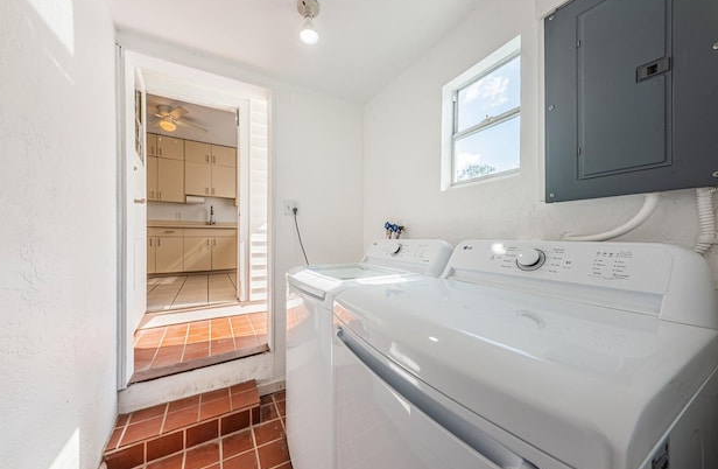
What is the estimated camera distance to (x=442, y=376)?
0.41 m

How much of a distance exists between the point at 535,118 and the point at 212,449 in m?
2.19

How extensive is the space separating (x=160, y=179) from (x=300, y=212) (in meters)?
3.84

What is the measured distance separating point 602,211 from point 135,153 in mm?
2515

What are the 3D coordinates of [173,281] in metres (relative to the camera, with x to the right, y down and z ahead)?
(-2.93, 0.74, 3.97)

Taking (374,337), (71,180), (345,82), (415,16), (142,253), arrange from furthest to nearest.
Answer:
(142,253) > (345,82) > (415,16) > (71,180) > (374,337)

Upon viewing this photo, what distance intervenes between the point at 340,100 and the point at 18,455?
7.64 feet

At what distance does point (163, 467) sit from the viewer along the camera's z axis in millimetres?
1226

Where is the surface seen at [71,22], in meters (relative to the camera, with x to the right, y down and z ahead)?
(-1.04, -0.76, 0.91)

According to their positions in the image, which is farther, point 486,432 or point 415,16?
point 415,16

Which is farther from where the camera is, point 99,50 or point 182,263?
point 182,263

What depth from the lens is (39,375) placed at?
70 cm

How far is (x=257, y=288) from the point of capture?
2863 mm

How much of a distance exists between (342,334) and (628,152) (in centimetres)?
99

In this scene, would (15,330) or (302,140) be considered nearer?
(15,330)

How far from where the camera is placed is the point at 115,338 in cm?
136

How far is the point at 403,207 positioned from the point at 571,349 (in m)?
1.43

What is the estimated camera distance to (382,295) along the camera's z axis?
27.1 inches

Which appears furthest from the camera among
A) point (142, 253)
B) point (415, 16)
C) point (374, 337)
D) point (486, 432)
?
point (142, 253)

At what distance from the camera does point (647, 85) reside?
29.1 inches

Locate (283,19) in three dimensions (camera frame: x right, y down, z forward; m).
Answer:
(-0.40, -1.12, 1.34)

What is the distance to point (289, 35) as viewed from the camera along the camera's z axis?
1454 millimetres

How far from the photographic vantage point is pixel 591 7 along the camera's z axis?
2.83 ft
